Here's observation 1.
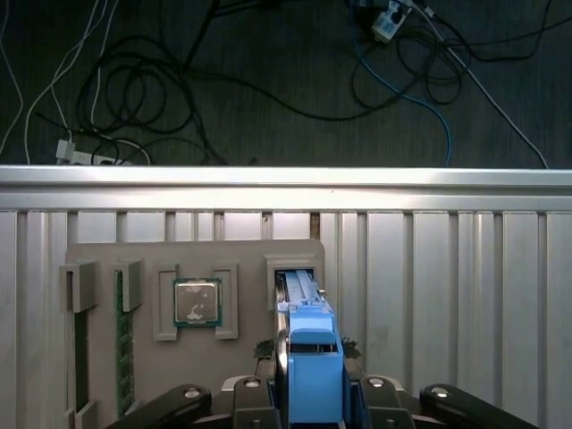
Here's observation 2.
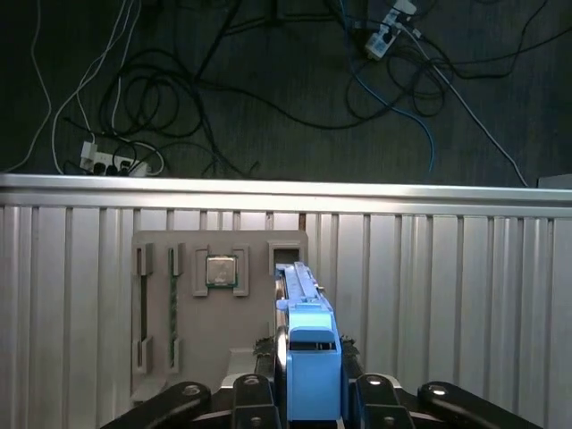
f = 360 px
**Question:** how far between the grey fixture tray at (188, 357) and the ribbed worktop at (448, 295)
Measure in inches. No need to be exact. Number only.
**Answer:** 13

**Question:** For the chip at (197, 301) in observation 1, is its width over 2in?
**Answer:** no

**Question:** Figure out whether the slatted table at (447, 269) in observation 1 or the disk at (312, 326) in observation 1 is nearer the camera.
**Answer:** disk

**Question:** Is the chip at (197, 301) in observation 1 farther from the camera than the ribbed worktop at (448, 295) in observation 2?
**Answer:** no

